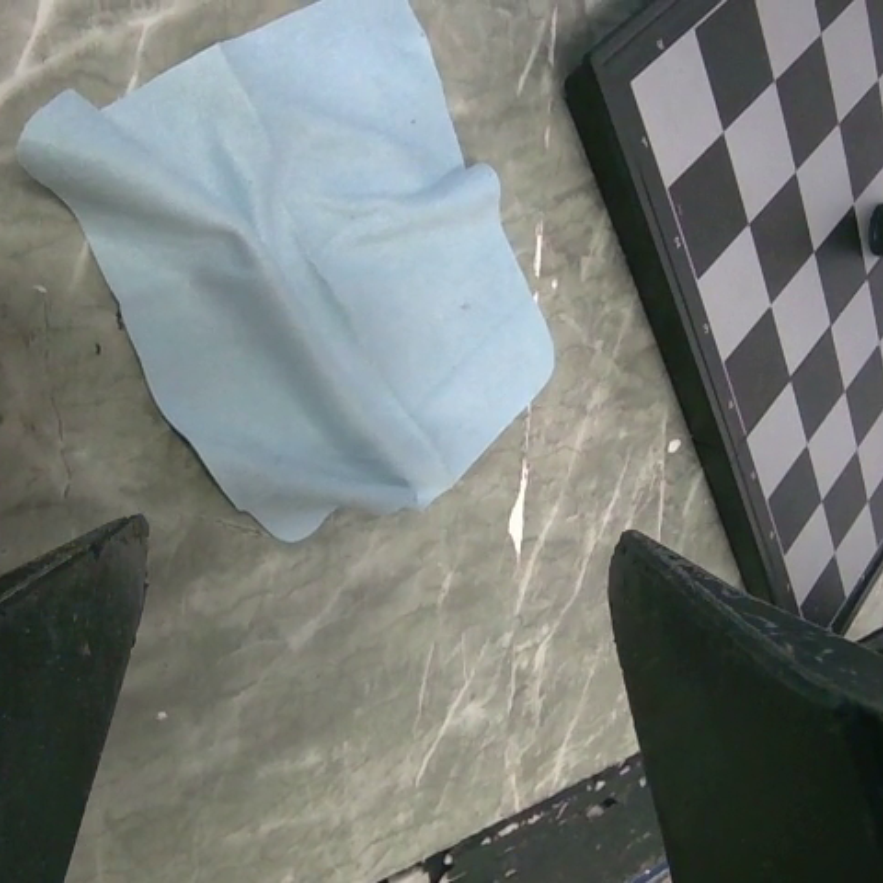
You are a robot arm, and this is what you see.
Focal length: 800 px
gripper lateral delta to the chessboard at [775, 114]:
5 inches to the right.
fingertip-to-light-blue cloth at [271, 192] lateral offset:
1 inch to the left.
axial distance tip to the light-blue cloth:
3 inches.
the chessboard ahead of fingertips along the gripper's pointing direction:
8 inches.
